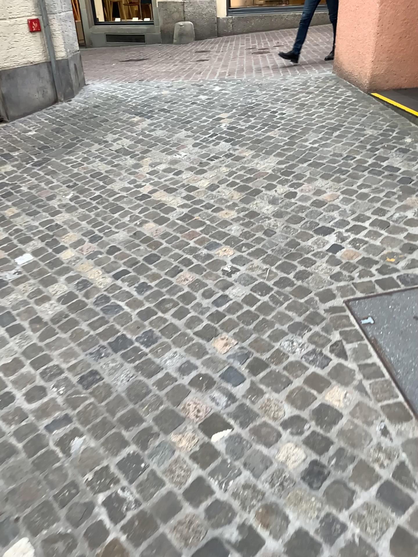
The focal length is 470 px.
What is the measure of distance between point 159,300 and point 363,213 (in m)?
1.32

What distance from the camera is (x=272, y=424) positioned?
5.42ft

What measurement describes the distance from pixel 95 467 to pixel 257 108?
3864mm

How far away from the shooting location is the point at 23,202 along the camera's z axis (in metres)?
3.55

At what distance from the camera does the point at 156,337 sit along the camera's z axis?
2115 mm

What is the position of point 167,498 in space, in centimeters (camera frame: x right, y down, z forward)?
(-13, 71, 147)

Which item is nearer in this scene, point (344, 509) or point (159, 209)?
point (344, 509)

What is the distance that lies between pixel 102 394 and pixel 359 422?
98 cm

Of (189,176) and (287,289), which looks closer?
(287,289)

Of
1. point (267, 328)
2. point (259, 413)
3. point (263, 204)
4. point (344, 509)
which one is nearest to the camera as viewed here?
point (344, 509)

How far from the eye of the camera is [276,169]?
338 cm

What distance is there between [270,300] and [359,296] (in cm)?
41

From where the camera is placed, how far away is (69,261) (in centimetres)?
276

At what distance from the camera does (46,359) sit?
2090mm

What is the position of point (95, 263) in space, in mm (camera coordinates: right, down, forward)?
(-651, -53, 2701)

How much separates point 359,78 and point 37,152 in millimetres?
3315

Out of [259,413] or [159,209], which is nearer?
[259,413]

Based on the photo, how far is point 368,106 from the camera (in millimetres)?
4223

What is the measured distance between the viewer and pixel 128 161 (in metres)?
3.93

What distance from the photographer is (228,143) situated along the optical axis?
3922 millimetres

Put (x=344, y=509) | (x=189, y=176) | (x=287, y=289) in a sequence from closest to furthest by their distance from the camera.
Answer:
(x=344, y=509) < (x=287, y=289) < (x=189, y=176)

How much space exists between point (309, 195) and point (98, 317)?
5.13 feet

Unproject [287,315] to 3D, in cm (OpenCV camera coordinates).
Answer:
(36, 20, 211)
